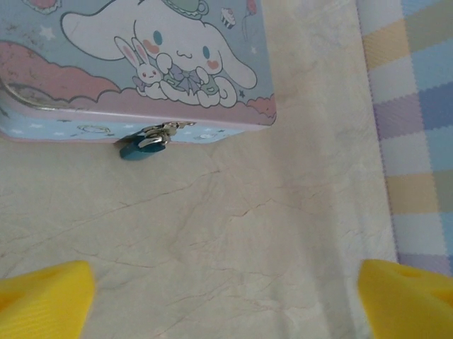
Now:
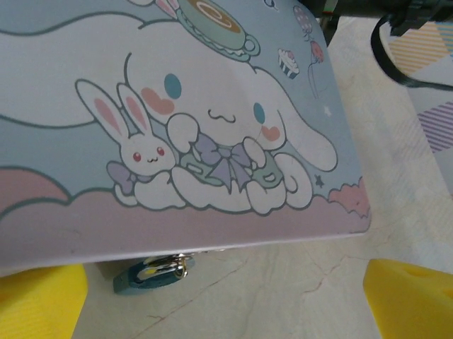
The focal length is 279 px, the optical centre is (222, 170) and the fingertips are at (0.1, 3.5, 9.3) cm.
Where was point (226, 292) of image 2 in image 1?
[173, 201]
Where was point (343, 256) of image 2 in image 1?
[269, 199]
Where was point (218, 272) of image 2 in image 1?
[170, 187]
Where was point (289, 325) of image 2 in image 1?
[215, 232]
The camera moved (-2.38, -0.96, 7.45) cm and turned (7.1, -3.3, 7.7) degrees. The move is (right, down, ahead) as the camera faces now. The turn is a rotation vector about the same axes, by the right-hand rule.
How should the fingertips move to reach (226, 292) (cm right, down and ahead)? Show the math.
Same point in image 1: (173, 201)
Lens distortion: small
Corrected for the turn = (173, 201) rotated by (-7.1, 3.3, -7.7) degrees = (195, 242)
Disparity in y = 242 − 292 = -50 px
Pixels from centre = 242 − 170 = 72 px
Depth = (focal length × move down − pixels from centre × move ahead) / disparity = (279 × (-0.96) − 72 × 7.45) / (-50) = (-267.84 − 536.4) / (-50) = -804.24 / (-50) = 16.1 cm
Right of the camera = (x − centre x) × depth / focal length = (226 − 222) × 16.1 / 279 = 0.2 cm
Down from the camera = (y − centre y) × depth / focal length = (292 − 170) × 16.1 / 279 = 7.0 cm
Offset = (right, down, depth) − fingertips = (0.2, 7.0, 16.1) − (0.1, 3.5, 9.3) = (0.1, 3.5, 6.8) cm
Between the fingers? no
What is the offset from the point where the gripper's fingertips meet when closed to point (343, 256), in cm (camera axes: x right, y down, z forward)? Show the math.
Same point in image 1: (269, 199)
Lens distortion: small
Corrected for the turn = (269, 199) rotated by (-7.1, 3.3, -7.7) degrees = (293, 227)
Disparity in x = 293 − 343 = -50 px
Pixels from centre = 293 − 222 = 71 px
Depth = (focal length × move right − pixels from centre × move ahead) / disparity = (279 × (-2.38) − 71 × 7.45) / (-50) = (-664.02 − 528.95) / (-50) = -1192.97 / (-50) = 23.9 cm
Right of the camera = (x − centre x) × depth / focal length = (343 − 222) × 23.9 / 279 = 10.4 cm
Down from the camera = (y − centre y) × depth / focal length = (256 − 170) × 23.9 / 279 = 7.4 cm
Offset = (right, down, depth) − fingertips = (10.4, 7.4, 23.9) − (0.1, 3.5, 9.3) = (10.3, 3.9, 14.6) cm
Between the fingers? no
